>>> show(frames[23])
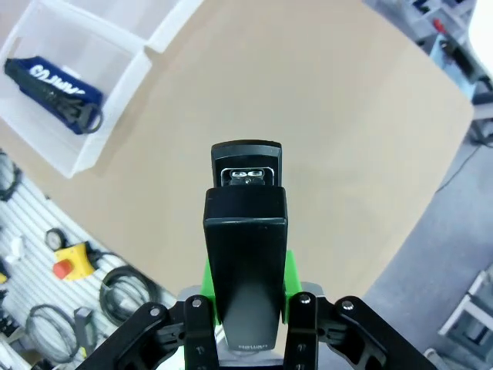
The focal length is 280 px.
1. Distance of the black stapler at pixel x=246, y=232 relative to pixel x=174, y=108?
353 mm.
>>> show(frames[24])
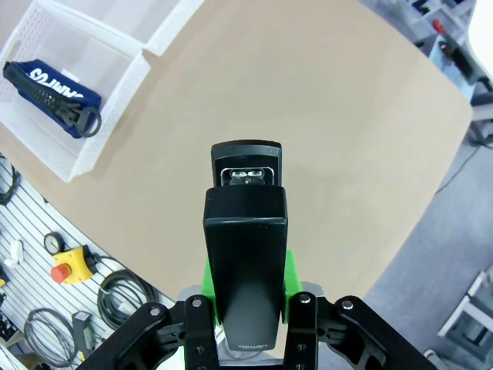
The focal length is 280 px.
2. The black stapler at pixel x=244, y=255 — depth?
96 mm.
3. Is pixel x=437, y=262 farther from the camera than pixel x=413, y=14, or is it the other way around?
Pixel x=437, y=262.
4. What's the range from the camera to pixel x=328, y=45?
382 mm.
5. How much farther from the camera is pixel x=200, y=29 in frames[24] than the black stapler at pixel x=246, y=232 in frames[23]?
290 mm.
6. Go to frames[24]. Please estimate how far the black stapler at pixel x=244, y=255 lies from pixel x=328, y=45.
398 mm.
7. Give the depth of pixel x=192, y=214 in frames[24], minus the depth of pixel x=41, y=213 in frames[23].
-147 mm.
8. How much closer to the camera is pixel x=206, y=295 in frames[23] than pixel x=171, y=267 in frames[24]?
319 mm.
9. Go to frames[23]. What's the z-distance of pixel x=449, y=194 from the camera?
1327 mm.
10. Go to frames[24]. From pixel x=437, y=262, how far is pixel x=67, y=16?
1924 mm.
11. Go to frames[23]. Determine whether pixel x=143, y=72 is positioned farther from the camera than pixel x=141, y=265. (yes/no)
No.
